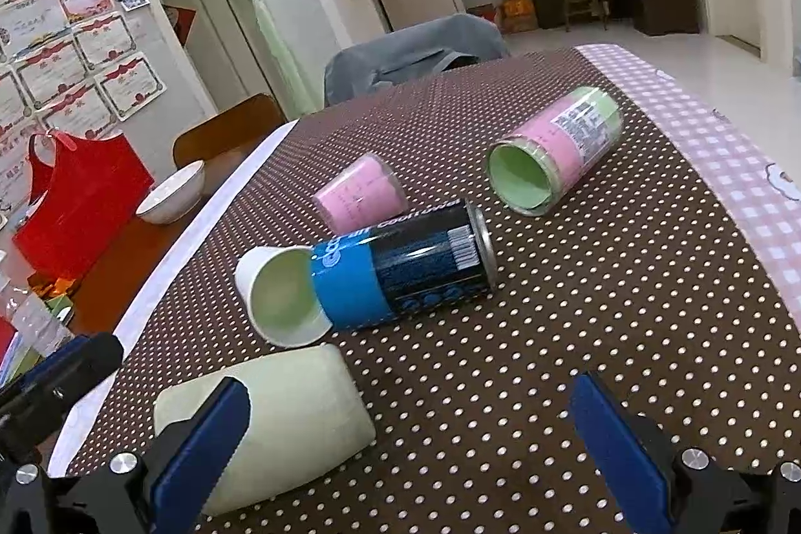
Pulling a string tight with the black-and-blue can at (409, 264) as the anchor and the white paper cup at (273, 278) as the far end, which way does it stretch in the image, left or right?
left
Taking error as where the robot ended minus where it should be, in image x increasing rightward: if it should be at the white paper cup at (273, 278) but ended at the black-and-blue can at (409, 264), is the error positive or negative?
positive
